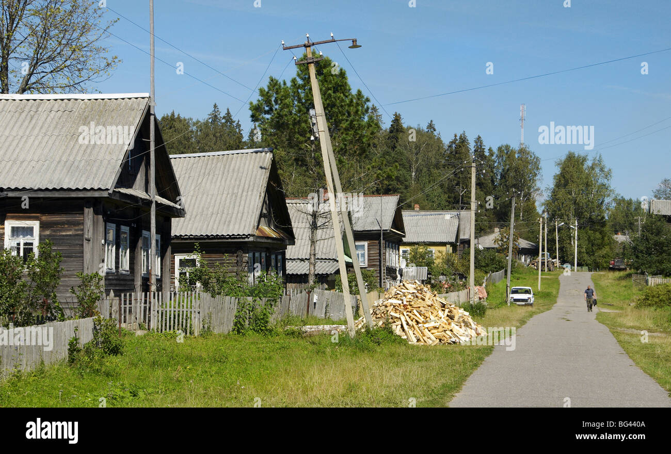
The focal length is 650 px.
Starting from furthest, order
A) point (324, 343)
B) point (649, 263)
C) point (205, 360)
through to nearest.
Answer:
point (649, 263), point (324, 343), point (205, 360)

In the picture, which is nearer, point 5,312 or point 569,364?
point 5,312

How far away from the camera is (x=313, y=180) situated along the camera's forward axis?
3859 cm

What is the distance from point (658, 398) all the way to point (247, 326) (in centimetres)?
1258

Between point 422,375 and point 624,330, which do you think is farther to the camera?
point 624,330

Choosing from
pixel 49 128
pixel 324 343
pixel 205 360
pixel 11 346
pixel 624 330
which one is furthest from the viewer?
pixel 624 330

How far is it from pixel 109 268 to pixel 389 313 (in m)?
9.03

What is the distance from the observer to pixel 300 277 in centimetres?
4053

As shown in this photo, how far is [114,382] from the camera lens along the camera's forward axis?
1130cm

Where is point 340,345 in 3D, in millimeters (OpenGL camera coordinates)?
(141, -3100, -16969)

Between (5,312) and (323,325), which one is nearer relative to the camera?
(5,312)

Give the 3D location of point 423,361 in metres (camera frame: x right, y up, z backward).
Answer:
(2.05, -3.15, -15.19)

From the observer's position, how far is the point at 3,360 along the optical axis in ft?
35.4

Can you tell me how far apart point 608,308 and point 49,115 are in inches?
1640

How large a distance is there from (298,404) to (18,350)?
5.07 meters

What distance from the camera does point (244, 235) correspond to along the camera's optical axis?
28.1 metres

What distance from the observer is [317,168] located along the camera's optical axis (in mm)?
33875

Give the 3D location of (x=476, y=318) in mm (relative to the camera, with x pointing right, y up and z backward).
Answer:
(6527, -4251, -30219)

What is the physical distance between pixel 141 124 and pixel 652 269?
5621 centimetres

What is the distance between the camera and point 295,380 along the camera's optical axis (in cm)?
1164

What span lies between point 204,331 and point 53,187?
19.8ft

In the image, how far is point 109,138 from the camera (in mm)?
20719

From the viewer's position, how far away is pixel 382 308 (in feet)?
72.4
